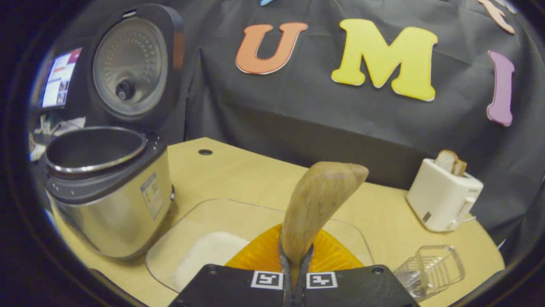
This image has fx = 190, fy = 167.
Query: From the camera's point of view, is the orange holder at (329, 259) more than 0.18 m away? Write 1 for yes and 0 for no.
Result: 0
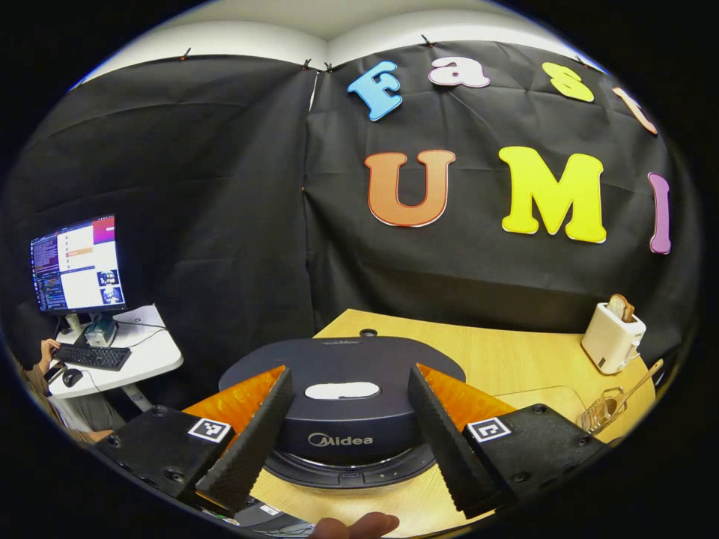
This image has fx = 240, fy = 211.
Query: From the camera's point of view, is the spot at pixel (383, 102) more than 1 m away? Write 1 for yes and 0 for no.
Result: 0
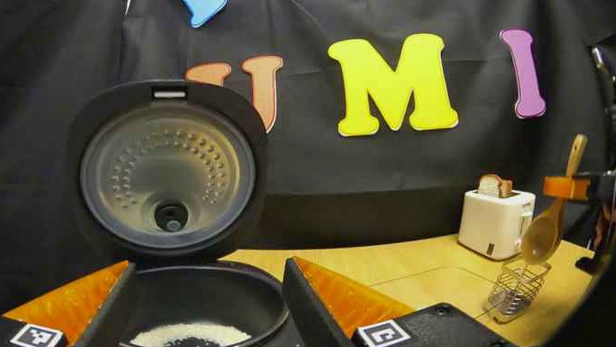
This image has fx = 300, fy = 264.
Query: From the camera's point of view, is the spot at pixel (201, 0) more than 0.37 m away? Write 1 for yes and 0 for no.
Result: 1
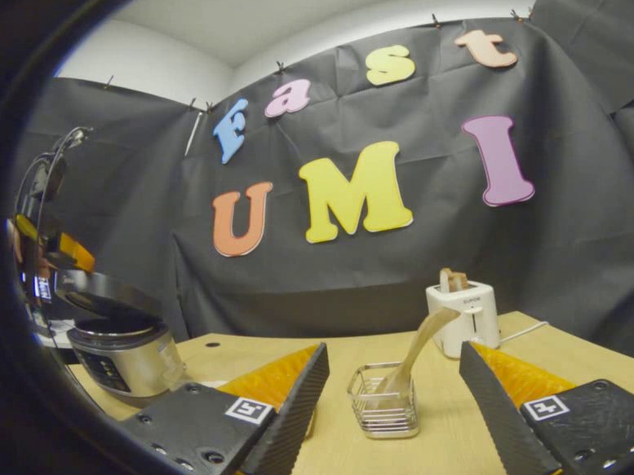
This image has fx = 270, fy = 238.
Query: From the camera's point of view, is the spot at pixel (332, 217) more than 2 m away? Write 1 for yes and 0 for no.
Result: 0
